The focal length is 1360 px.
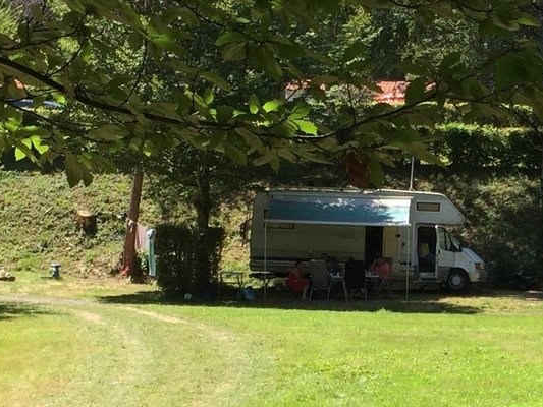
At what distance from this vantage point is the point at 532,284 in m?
24.0

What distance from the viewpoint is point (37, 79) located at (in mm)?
4216

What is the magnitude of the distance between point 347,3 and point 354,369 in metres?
7.12

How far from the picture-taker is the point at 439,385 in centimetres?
974

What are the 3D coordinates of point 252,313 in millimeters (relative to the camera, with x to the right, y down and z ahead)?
(-220, 1359, 17029)

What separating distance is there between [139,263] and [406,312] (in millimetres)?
8234

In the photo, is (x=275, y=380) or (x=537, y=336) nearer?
(x=275, y=380)

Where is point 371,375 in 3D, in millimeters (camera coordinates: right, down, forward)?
(756, 1312, 10369)

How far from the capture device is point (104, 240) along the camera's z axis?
89.7 ft

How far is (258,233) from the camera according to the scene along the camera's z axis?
22434mm

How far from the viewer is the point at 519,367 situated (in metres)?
10.7

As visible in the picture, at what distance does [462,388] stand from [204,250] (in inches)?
493

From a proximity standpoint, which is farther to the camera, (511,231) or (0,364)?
(511,231)

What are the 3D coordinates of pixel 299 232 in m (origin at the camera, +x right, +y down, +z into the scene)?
(0.48, 0.49, 23.19)

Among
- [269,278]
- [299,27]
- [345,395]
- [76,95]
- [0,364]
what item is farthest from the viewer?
[269,278]

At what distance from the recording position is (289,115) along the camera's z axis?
4087 mm

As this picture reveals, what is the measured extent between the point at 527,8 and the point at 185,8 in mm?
1189

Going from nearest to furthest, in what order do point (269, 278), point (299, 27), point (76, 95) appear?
point (76, 95) → point (299, 27) → point (269, 278)

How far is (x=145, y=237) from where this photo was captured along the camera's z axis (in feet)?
85.7

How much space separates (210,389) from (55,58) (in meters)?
5.76

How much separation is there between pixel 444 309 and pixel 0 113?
50.6 ft

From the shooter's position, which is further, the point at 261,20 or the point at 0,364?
the point at 0,364

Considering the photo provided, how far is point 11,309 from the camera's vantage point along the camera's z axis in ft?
57.6
